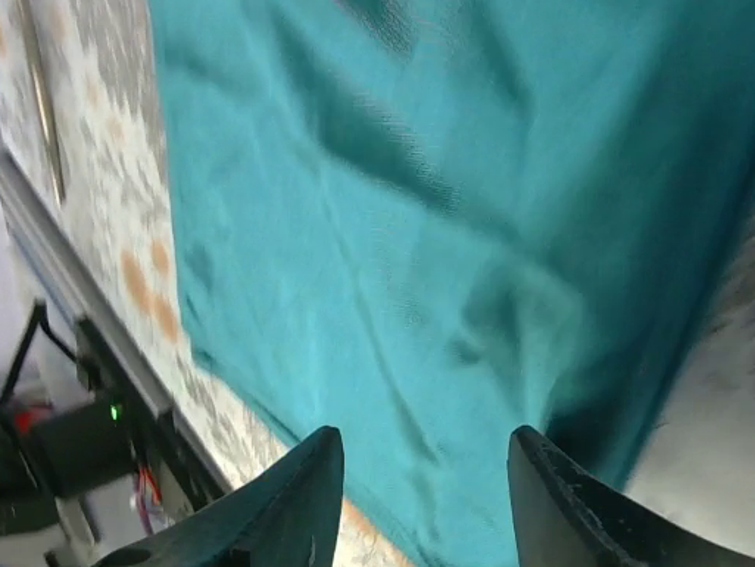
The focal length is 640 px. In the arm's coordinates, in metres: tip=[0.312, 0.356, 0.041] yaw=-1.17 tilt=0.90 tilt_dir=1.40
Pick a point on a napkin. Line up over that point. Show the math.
Napkin: at (430, 190)
Spot straight below the gripper: (507, 396)
Error right in the picture ~ -0.028 m
Error up in the picture ~ 0.050 m
Picture right, in the arm's axes = (cos(yaw), sin(yaw)) = (cos(-1.17), sin(-1.17)) = (0.390, -0.921)
Picture up, in the arm's axes = (-sin(yaw), cos(yaw)) = (0.921, 0.390)
Move = error right * picture right + error up * picture up = -0.028 * (0.390, -0.921) + 0.050 * (0.921, 0.390) = (0.035, 0.045) m
Target = tip + move = (0.312, 0.356) + (0.035, 0.045) = (0.347, 0.401) m
Distance to move = sqrt(0.035**2 + 0.045**2) = 0.057 m
Already lined up (within 0.02 m)? 0.057 >= 0.02, so no
